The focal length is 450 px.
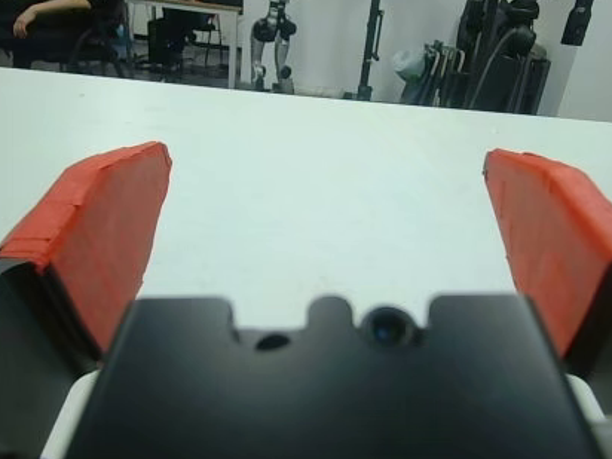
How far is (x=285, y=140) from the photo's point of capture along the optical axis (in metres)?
0.49

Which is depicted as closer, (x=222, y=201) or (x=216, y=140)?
(x=222, y=201)

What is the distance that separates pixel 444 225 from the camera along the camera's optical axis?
33.4 centimetres

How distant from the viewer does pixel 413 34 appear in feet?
8.36

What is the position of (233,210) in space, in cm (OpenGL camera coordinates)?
(-5.0, 1.4, -31.4)

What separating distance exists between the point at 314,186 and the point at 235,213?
0.289 feet

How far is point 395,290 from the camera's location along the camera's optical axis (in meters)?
0.25

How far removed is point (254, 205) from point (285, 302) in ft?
0.39

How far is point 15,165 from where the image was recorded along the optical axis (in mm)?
337

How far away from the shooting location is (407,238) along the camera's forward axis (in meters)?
0.31

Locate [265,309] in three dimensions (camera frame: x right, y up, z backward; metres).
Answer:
(-0.019, -0.038, -0.218)

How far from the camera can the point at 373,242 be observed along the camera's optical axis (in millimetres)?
295

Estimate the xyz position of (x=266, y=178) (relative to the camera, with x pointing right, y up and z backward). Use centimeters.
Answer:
(-3.3, 4.3, -37.7)

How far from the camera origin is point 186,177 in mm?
359

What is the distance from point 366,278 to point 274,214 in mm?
92

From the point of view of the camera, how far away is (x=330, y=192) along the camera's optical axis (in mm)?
368

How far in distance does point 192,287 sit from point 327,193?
164 mm

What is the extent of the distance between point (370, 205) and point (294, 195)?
0.199 feet
